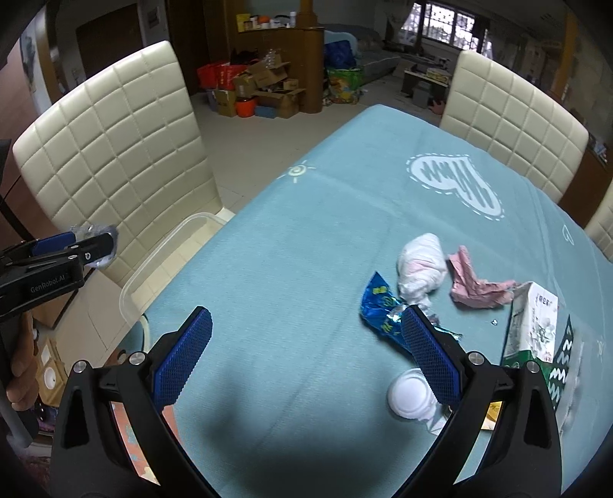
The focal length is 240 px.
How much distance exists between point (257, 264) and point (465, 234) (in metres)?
0.23

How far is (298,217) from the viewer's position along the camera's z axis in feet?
0.80

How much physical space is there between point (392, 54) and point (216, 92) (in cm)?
347.1

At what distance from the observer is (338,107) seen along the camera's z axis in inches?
82.77

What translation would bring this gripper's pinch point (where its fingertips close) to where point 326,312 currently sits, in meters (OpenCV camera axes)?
(0.016, 0.017, 0.057)

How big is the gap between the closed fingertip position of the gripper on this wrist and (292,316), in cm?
6.0

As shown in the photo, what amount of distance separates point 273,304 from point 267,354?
0.04m

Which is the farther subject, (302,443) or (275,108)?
(275,108)

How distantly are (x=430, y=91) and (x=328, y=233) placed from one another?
305.3 cm

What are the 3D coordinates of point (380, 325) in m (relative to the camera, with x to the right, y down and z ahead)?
(0.055, 0.059, 0.163)

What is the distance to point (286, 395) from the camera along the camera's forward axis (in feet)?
0.49

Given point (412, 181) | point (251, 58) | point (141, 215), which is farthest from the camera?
point (251, 58)

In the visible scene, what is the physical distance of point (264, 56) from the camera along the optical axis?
1.61 meters

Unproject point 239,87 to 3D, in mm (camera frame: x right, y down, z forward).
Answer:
(-619, -1471, 1774)

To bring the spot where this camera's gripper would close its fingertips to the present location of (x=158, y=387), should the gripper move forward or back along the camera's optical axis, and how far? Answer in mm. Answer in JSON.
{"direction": "back", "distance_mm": 73}

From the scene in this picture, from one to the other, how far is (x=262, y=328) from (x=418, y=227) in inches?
7.38

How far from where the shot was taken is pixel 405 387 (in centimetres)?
14.6

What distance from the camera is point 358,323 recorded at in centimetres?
18.1

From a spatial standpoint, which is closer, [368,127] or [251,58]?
[368,127]

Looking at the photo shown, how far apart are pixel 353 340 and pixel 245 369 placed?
0.285 feet

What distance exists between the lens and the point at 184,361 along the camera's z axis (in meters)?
0.08

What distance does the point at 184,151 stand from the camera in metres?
0.46

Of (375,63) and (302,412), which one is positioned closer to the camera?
(302,412)

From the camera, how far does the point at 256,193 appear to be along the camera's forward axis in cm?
136.9

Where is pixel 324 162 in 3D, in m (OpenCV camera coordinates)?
(0.025, -0.110, 0.297)

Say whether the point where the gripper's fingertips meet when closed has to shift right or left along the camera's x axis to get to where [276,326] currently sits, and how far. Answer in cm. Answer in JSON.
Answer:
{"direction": "left", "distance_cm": 2.5}

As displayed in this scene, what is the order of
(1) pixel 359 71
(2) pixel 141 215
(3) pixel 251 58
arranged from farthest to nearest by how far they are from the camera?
1. (1) pixel 359 71
2. (3) pixel 251 58
3. (2) pixel 141 215
